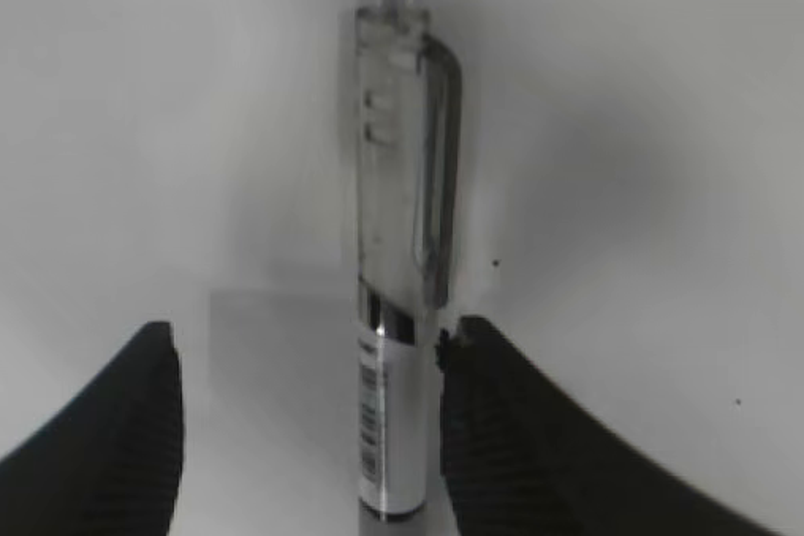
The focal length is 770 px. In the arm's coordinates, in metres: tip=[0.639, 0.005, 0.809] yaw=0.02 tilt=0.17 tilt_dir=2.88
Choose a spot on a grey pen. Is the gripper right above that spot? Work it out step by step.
Grey pen: at (409, 73)
Spot straight below the gripper: (317, 302)
Error right in the picture ≈ 0.014 m
Error up in the picture ≈ 0.042 m
Picture right, in the arm's axes = (cos(yaw), sin(yaw)) = (cos(0.02), sin(0.02)) = (1.000, 0.020)
Picture up, in the arm's axes = (-sin(yaw), cos(yaw)) = (-0.020, 1.000)
Move = error right · picture right + error up · picture up = 0.014 · (1.000, 0.020) + 0.042 · (-0.020, 1.000) = (0.013, 0.042) m
Goal = tip + move = (0.639, 0.005) + (0.013, 0.042) = (0.652, 0.047) m
Length of the move = √(0.013² + 0.042²) = 0.044 m
Lined up (within 0.02 m)? 0.044 ≥ 0.02, so no
